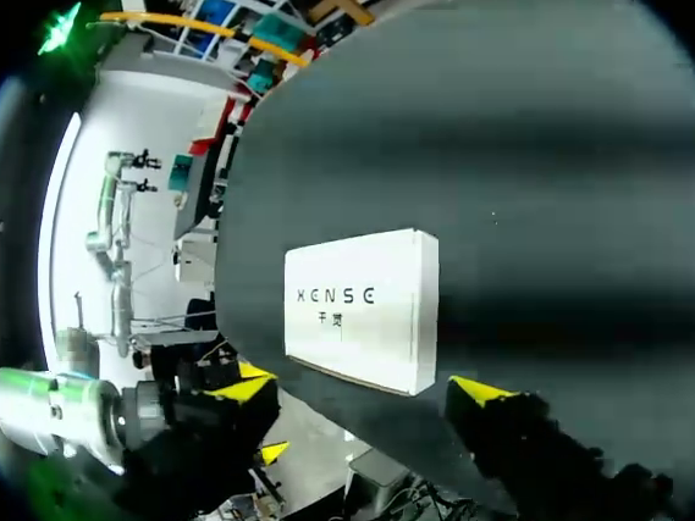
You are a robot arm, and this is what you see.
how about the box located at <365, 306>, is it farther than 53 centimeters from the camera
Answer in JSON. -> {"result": false}
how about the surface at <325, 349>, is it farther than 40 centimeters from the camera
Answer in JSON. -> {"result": false}
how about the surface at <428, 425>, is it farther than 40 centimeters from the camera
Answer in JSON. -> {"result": false}
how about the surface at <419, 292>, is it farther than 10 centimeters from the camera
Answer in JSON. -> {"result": true}
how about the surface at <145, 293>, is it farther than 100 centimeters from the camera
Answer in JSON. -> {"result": true}
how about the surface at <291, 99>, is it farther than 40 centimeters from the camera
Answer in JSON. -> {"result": true}
